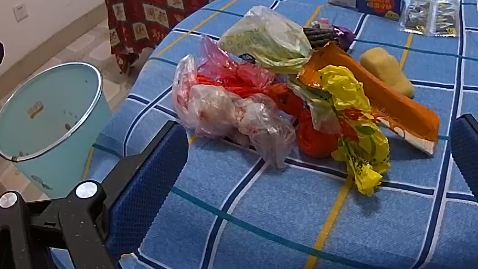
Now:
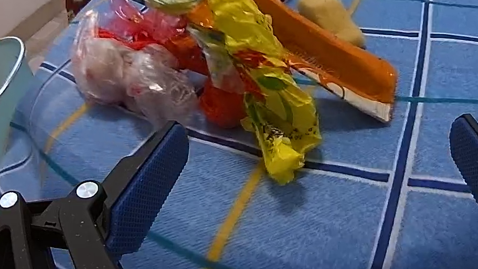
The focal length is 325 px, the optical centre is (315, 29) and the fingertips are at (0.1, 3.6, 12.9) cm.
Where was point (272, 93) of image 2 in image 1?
[365, 136]
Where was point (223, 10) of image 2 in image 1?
[335, 81]
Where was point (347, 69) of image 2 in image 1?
[405, 116]
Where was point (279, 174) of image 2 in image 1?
[366, 189]
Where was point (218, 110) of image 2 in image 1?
[313, 145]
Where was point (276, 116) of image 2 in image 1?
[364, 151]
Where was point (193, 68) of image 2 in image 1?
[285, 110]
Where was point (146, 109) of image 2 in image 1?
[259, 144]
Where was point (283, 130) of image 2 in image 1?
[367, 160]
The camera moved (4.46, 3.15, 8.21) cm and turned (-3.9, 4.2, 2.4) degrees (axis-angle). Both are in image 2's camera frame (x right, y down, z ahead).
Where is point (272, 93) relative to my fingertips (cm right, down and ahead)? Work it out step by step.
In image 1: (365, 136)
Lens distortion: small
Corrected for the turn = (365, 136) rotated by (3.9, -4.2, -2.4) degrees = (344, 110)
Disparity in x = 344 − 272 = 72 px
Pixels from centre = 344 − 315 = 29 px
Depth = (focal length × move right − pixels from centre × move ahead) ÷ disparity = (325 × 4.46 − 29 × 8.21) ÷ 72 = (1449.5 − 238.09) ÷ 72 = 1211.41 ÷ 72 = 16.8 cm
Right of the camera = (x − centre x) × depth ÷ focal length = (272 − 315) × 16.8 ÷ 325 = -2.2 cm
Down from the camera = (y − centre y) × depth ÷ focal length = (93 − 29) × 16.8 ÷ 325 = 3.3 cm
Offset = (right, down, depth) − fingertips = (-2.2, 3.3, 16.8) − (0.1, 3.6, 12.9) = (-2.3, -0.3, 3.9) cm
Between the fingers? no
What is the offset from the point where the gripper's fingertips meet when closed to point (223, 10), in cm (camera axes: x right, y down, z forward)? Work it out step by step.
In image 1: (335, 81)
Lens distortion: small
Corrected for the turn = (335, 81) rotated by (3.9, -4.2, -2.4) degrees = (313, 58)
Disparity in x = 313 − 223 = 90 px
Pixels from centre = 313 − 315 = -2 px
Depth = (focal length × move right − pixels from centre × move ahead) ÷ disparity = (325 × 4.46 − (-2) × 8.21) ÷ 90 = (1449.5 − (-16.42)) ÷ 90 = 1465.92 ÷ 90 = 16.3 cm
Right of the camera = (x − centre x) × depth ÷ focal length = (223 − 315) × 16.3 ÷ 325 = -4.6 cm
Down from the camera = (y − centre y) × depth ÷ focal length = (10 − 29) × 16.3 ÷ 325 = -1.0 cm
Offset = (right, down, depth) − fingertips = (-4.6, -1.0, 16.3) − (0.1, 3.6, 12.9) = (-4.7, -4.6, 3.4) cm
Between the fingers? no
